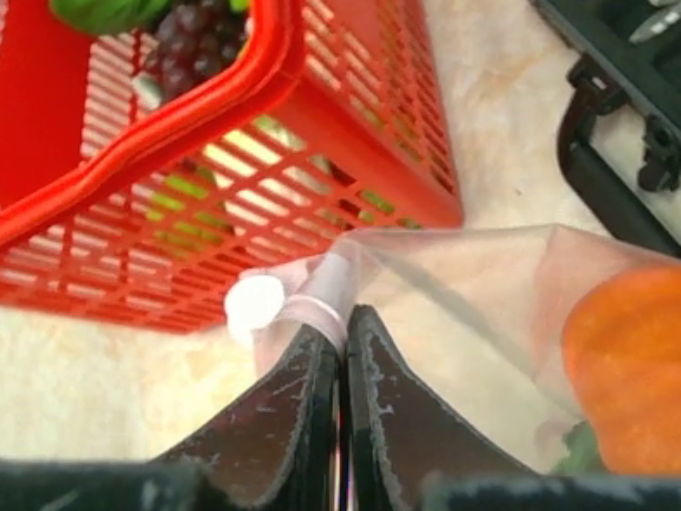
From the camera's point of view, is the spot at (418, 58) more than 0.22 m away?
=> Yes
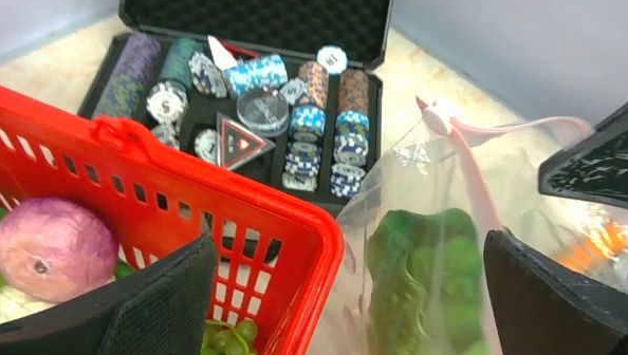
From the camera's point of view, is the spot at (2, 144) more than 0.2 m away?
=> Yes
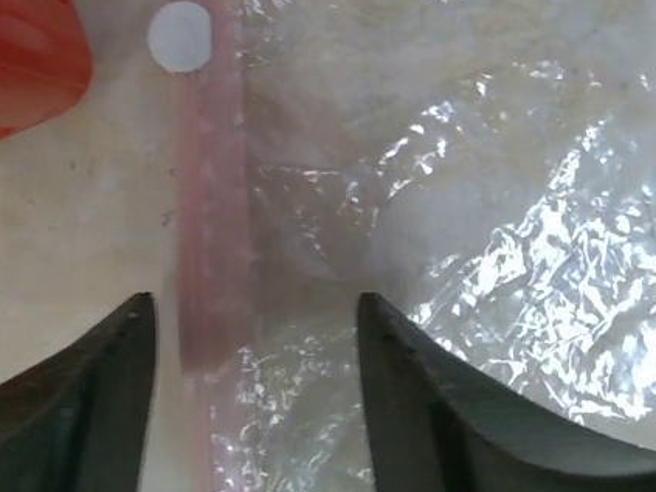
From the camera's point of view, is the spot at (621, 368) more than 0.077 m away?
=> Yes
